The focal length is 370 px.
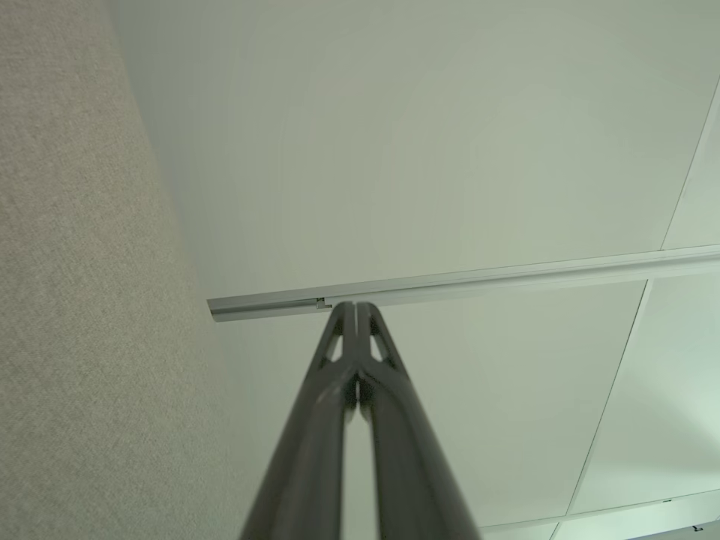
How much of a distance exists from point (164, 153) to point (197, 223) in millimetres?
132

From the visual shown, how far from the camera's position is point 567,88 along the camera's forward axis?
63.0cm

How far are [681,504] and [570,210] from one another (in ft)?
4.789

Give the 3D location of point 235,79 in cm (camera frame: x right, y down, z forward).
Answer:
(-19.6, -30.2, 59.4)

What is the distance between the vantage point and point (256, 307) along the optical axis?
806 millimetres

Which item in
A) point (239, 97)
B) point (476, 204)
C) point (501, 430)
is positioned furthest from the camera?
point (501, 430)

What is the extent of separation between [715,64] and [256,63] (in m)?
0.787

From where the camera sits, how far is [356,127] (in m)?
0.643

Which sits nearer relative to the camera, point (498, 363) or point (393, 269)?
point (393, 269)

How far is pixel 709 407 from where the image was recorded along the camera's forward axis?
105.6 centimetres

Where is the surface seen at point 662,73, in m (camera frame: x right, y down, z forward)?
(0.525, -0.342, 0.623)

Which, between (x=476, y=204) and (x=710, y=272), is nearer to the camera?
(x=476, y=204)

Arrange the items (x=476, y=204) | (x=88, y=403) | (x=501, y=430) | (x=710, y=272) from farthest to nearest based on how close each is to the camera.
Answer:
1. (x=501, y=430)
2. (x=710, y=272)
3. (x=476, y=204)
4. (x=88, y=403)

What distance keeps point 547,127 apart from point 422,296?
398 millimetres

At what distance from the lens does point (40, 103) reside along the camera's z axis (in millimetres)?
214

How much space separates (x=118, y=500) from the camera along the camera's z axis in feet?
0.729

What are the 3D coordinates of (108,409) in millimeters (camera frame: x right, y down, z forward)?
(-160, 89, 228)

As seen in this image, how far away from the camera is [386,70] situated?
0.603 metres

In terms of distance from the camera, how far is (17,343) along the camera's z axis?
0.568 ft

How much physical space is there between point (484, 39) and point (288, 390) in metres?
0.830

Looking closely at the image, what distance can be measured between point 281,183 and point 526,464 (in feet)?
3.651

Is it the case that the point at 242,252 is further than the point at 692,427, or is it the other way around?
the point at 692,427

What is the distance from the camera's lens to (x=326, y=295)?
799 millimetres
